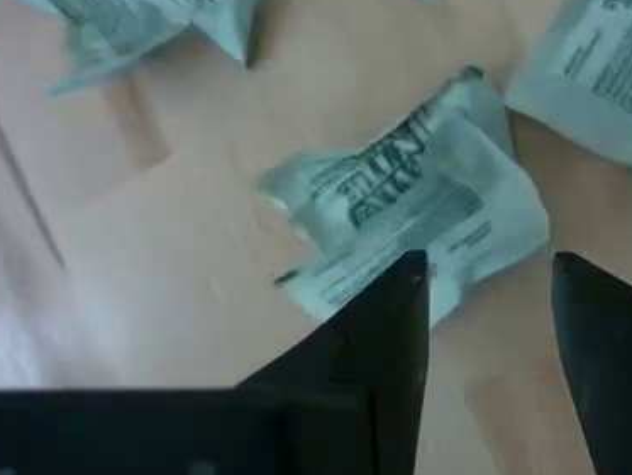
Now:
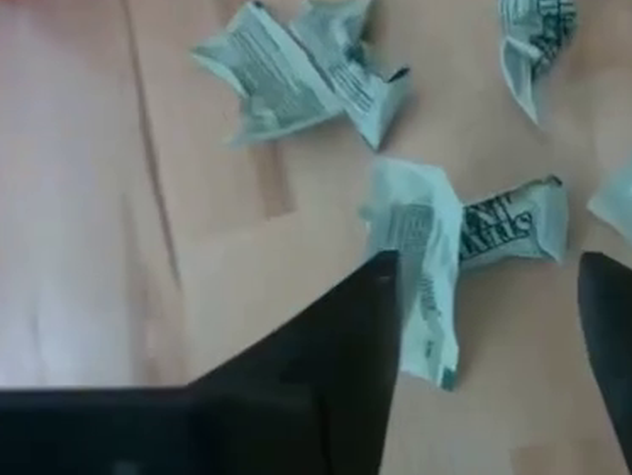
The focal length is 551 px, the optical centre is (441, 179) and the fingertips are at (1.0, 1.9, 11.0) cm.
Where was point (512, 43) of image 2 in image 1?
out of view
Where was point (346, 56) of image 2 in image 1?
out of view
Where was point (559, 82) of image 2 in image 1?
out of view
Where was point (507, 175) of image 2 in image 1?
[416, 80]
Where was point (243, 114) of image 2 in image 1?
[71, 50]
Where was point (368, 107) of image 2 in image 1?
[217, 12]
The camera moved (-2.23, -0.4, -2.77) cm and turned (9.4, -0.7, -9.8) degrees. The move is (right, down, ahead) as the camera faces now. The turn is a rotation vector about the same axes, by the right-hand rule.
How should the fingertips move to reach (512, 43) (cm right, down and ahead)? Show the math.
In image 1: out of view, so can't triangulate
Depth ≈ 14.3 cm
Right of the camera = (x − centre x) × depth ÷ focal length = (512 − 441) × 14.3 ÷ 551 = 1.8 cm
Down from the camera = (y − centre y) × depth ÷ focal length = (43 − 179) × 14.3 ÷ 551 = -3.5 cm
Offset = (right, down, depth) − fingertips = (1.8, -3.5, 14.3) − (1.0, 1.9, 11.0) = (0.8, -5.4, 3.3) cm
Between the fingers? no
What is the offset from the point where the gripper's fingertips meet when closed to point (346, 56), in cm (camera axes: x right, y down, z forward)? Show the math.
In image 1: out of view, so can't triangulate
Depth ≈ 15.4 cm
Right of the camera = (x − centre x) × depth ÷ focal length = (346 − 441) × 15.4 ÷ 551 = -2.7 cm
Down from the camera = (y − centre y) × depth ÷ focal length = (56 − 179) × 15.4 ÷ 551 = -3.4 cm
Offset = (right, down, depth) − fingertips = (-2.7, -3.4, 15.4) − (1.0, 1.9, 11.0) = (-3.7, -5.3, 4.4) cm
Between the fingers? no
